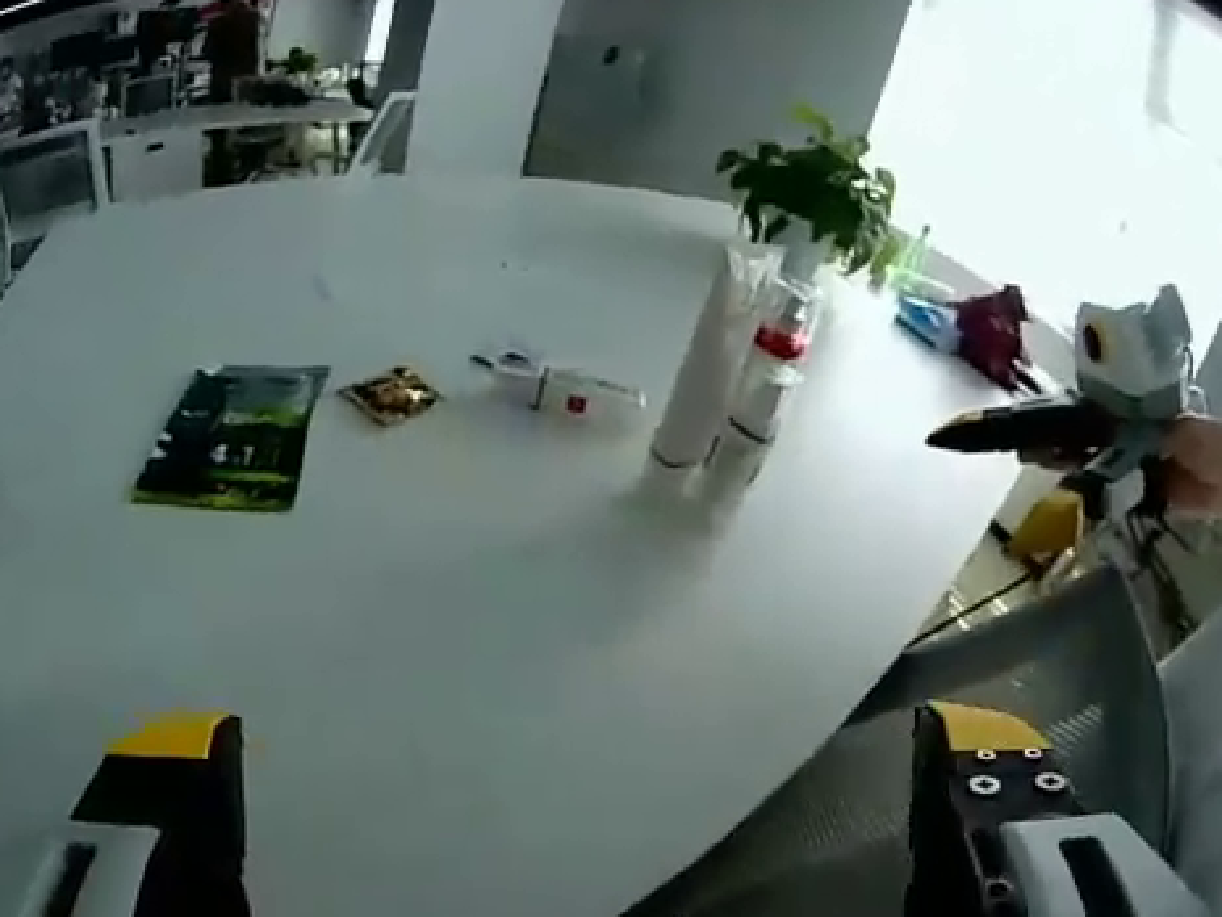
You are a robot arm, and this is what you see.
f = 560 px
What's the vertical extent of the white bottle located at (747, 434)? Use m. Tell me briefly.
Its top is 0.119 m up.
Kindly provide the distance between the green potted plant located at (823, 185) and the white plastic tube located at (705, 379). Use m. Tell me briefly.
~0.798 m
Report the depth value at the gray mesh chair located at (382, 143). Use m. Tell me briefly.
That's 1.703 m.
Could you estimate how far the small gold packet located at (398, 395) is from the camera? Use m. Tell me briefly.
Approximately 0.412 m.
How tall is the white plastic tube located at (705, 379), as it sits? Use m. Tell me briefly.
It's 0.175 m tall.
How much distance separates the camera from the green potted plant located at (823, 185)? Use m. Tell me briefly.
0.859 m or so.
